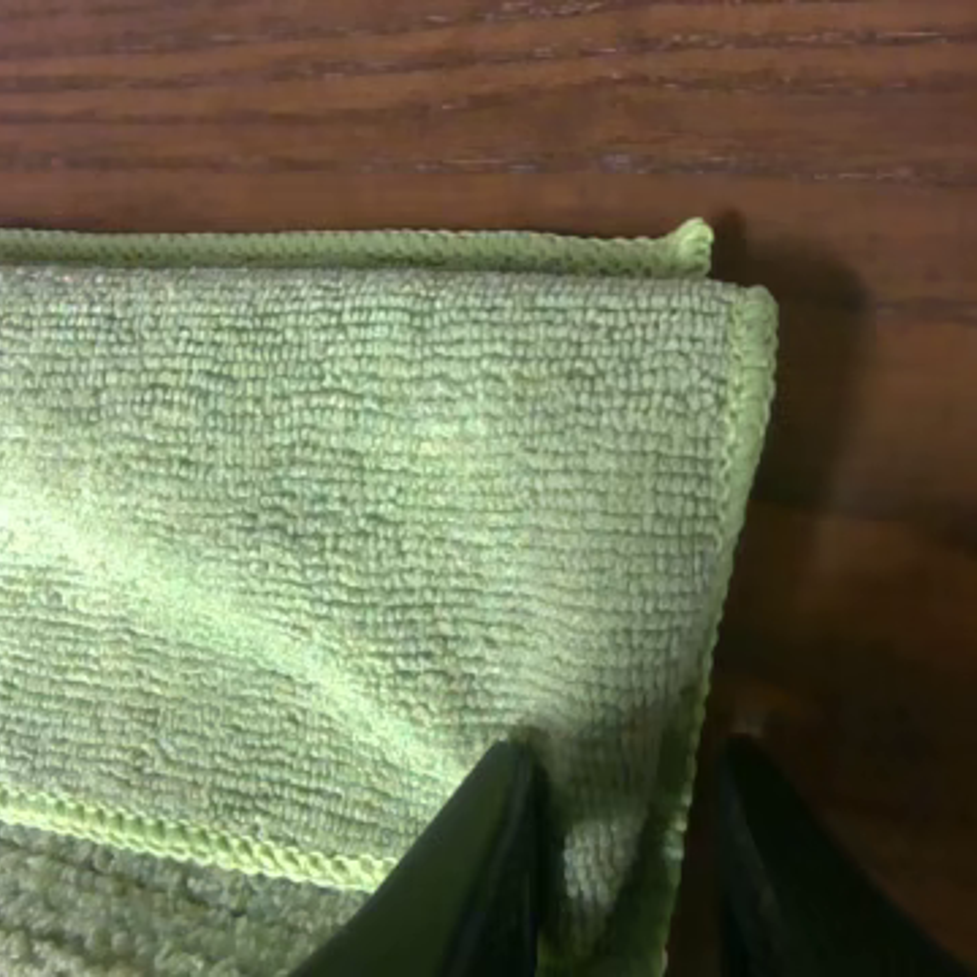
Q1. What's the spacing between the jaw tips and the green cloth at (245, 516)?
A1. Estimated at 56 millimetres.

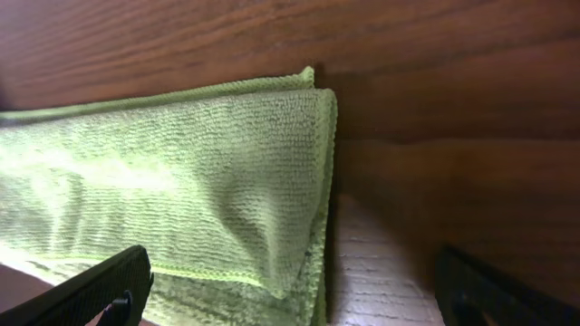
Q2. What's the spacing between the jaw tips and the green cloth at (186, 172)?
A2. Estimated at 59 millimetres.

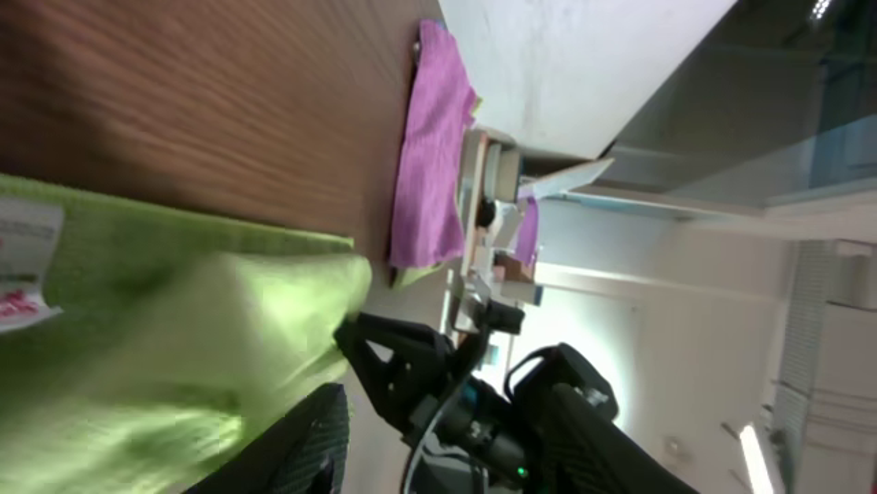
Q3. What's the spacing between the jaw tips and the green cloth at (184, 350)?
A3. Estimated at 139 millimetres.

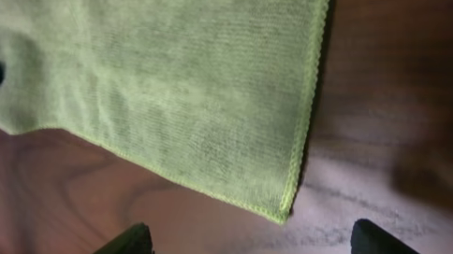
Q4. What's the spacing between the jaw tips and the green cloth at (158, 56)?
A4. Estimated at 107 millimetres.

